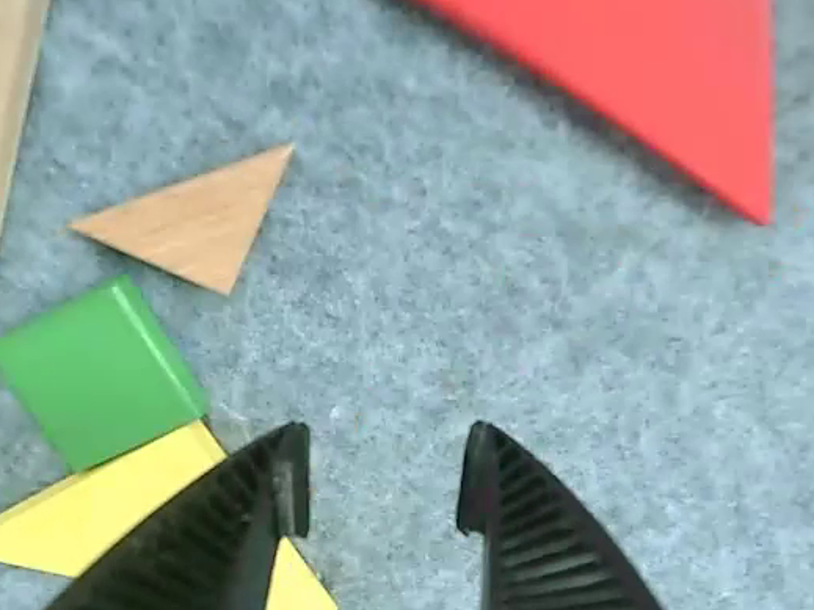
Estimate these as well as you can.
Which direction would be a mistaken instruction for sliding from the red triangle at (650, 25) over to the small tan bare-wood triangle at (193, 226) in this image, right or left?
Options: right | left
right
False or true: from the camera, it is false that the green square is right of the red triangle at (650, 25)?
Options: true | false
true
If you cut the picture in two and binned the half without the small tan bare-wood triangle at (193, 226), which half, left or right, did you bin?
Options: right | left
right
